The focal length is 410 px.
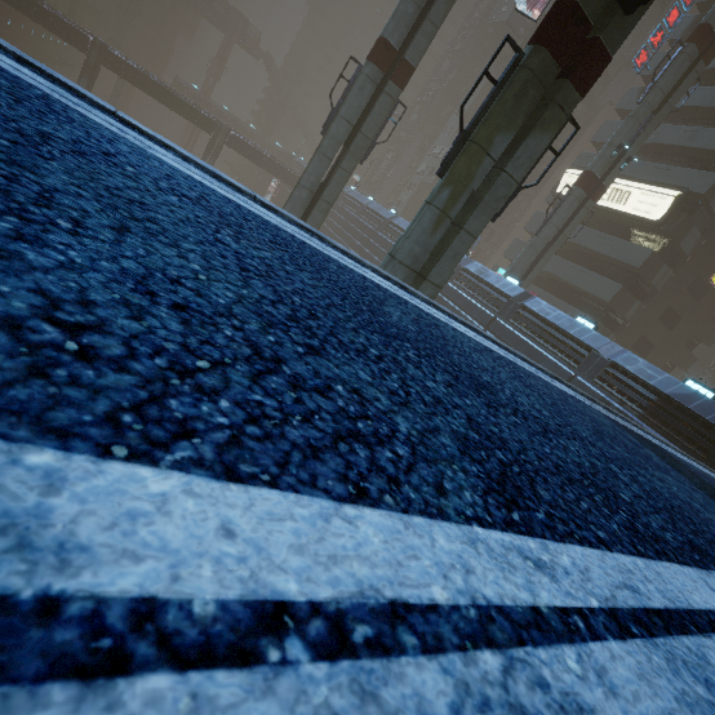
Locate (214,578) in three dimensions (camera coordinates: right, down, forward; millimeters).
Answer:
(-171, 262, 489)

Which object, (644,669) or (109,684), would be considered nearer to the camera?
(109,684)

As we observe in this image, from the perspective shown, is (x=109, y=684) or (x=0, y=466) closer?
(x=109, y=684)

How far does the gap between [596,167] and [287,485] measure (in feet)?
104

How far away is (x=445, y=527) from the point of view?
0.91 m

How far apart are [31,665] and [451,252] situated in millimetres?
12929

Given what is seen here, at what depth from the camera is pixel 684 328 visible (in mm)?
37549

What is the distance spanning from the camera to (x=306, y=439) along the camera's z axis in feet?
2.84

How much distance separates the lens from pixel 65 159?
1.46 m

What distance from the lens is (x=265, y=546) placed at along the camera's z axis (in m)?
0.57

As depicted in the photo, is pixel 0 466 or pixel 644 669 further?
pixel 644 669

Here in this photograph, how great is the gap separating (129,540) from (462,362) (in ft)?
8.51

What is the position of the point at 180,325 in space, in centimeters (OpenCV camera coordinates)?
(-42, -8, 94)

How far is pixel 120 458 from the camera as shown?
0.54m

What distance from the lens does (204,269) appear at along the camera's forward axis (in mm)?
1363

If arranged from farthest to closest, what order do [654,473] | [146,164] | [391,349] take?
[654,473], [146,164], [391,349]

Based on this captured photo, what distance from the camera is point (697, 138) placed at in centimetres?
3079

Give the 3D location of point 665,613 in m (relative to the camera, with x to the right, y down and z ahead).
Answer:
(0.87, 0.73, 1.24)

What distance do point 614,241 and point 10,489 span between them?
3941cm

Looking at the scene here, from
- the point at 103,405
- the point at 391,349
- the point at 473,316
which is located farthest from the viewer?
the point at 473,316

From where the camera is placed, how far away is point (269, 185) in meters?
72.5

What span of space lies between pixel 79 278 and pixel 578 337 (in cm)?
2317

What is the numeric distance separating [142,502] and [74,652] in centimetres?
18
